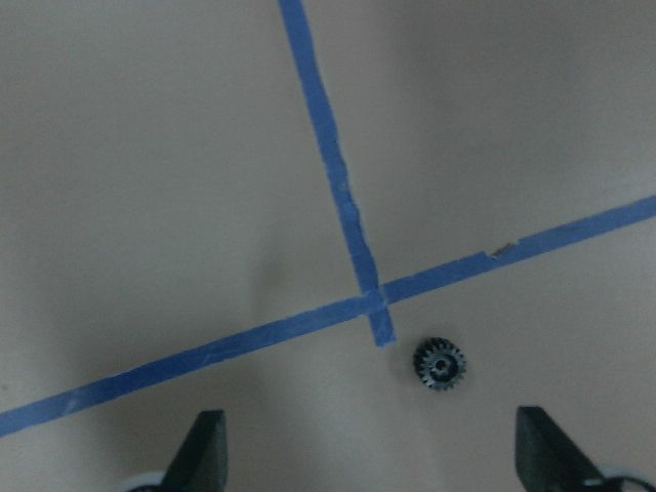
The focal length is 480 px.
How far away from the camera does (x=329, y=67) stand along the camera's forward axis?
204 millimetres

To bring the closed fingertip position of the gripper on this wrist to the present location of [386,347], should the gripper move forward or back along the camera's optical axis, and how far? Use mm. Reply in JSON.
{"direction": "forward", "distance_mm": 58}

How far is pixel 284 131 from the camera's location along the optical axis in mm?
205

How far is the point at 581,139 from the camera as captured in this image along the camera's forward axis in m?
0.217

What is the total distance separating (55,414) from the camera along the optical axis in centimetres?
20.8

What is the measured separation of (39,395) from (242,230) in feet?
0.376

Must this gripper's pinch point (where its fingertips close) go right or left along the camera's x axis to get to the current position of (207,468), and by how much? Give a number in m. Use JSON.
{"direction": "left", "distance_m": 0.045}

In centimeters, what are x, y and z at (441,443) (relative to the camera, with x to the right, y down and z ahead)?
(5.2, 9.2, 22.5)

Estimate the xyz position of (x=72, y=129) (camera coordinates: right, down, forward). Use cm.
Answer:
(-10.8, -4.9, 19.8)

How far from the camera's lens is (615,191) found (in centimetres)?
22.0

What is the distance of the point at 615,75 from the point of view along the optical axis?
215 millimetres

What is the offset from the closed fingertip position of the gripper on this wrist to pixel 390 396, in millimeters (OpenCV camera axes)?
(15, 11, 60)

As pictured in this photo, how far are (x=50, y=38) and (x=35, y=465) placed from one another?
184 mm

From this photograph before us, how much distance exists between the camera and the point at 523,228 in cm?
21.8

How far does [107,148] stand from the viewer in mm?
200

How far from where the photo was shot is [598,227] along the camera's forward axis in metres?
0.221

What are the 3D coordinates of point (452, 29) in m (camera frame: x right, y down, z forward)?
(0.053, -0.095, 0.207)

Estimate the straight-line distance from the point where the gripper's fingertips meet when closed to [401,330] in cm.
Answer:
6.4

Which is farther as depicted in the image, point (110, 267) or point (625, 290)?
point (625, 290)

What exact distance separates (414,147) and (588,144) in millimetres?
81

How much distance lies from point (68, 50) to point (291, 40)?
0.092 metres

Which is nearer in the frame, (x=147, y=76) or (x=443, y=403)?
(x=147, y=76)

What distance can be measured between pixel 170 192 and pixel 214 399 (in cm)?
9.4
